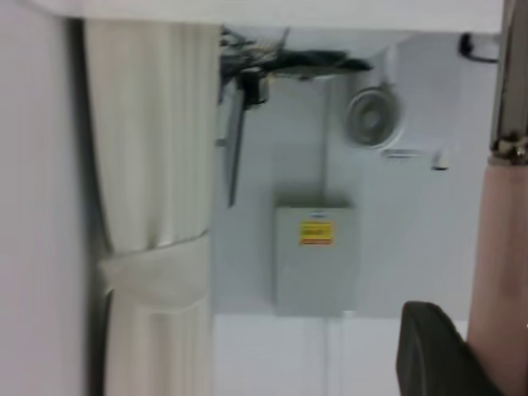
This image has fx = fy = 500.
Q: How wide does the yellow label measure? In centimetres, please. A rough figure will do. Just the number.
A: 19
